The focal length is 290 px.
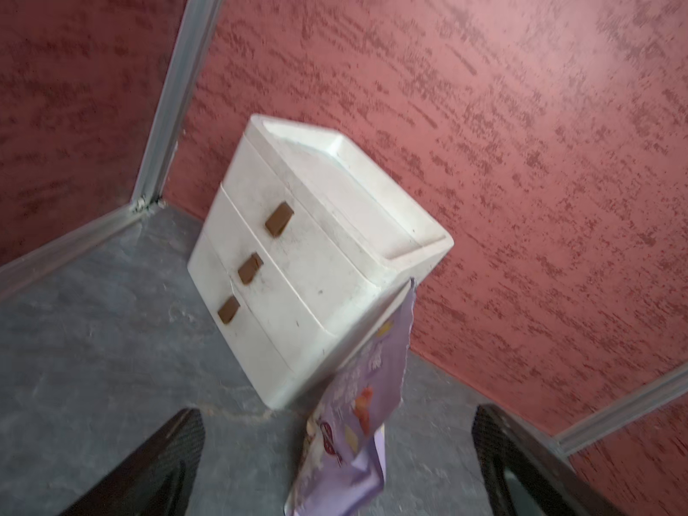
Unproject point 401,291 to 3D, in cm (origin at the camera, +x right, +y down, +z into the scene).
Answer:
(7.2, 3.9, 36.3)

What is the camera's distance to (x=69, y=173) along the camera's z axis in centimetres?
36.9

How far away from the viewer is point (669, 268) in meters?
0.578

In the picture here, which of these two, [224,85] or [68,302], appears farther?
[224,85]

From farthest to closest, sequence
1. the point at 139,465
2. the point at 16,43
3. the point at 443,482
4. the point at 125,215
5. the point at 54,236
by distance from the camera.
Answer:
the point at 125,215
the point at 443,482
the point at 54,236
the point at 16,43
the point at 139,465

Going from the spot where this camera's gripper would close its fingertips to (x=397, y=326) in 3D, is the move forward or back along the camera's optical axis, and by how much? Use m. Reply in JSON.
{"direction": "forward", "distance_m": 0.184}

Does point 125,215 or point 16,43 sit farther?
point 125,215

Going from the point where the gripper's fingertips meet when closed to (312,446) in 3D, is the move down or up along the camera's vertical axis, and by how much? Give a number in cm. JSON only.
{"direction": "down", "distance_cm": 14.5}

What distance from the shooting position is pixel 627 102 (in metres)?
0.451

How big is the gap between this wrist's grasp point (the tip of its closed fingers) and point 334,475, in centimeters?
24.3

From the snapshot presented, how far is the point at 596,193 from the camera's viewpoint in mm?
518

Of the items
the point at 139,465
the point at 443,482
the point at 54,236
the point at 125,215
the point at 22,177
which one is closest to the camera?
the point at 139,465

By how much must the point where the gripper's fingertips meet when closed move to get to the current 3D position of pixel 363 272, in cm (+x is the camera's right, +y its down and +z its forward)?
(2.1, -3.6, 18.8)

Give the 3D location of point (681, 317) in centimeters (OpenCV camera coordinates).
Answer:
(71.4, 11.7, 62.8)

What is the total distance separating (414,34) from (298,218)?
0.330m

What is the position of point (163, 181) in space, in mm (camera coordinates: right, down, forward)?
(-351, -139, 556)

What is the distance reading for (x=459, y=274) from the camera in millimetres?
614

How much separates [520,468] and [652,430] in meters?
0.994

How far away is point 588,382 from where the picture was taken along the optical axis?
73.1 centimetres

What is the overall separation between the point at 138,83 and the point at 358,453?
1.684 ft

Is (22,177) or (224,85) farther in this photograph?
(224,85)

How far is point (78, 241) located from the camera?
40.3 cm

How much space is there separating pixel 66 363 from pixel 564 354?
90.5 centimetres

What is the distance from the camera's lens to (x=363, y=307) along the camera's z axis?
0.294 meters

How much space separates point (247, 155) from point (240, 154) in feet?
0.044

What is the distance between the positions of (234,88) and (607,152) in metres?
0.630

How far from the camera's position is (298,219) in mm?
325
